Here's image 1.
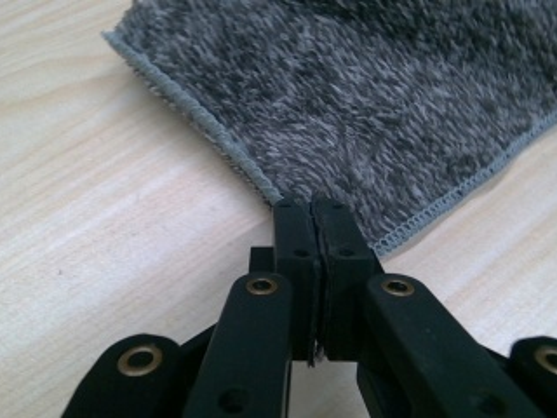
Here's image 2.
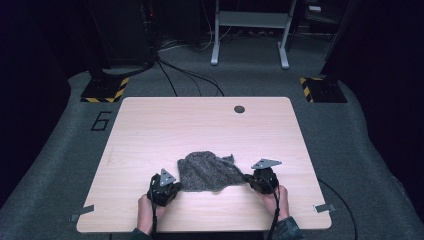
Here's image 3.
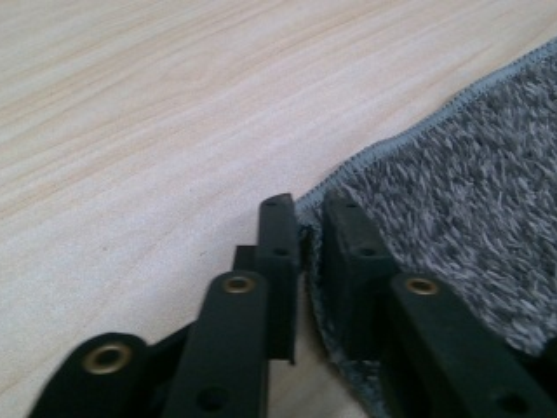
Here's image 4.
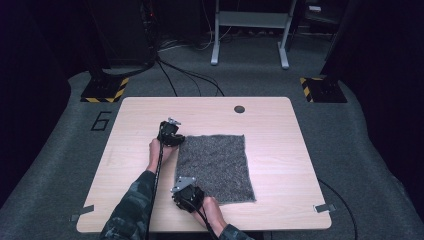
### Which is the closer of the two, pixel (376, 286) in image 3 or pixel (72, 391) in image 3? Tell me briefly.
The nearer one is pixel (72, 391) in image 3.

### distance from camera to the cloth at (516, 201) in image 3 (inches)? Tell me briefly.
Around 4.1 inches.

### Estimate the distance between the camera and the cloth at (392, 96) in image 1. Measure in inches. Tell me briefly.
The depth is 4.9 inches.

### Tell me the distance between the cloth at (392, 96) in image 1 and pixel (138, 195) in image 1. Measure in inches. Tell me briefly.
3.5 inches or so.

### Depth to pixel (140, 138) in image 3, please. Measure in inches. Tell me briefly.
5.0 inches.

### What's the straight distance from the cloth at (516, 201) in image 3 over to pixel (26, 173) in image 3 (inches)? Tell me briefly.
Straight line: 5.8 inches.

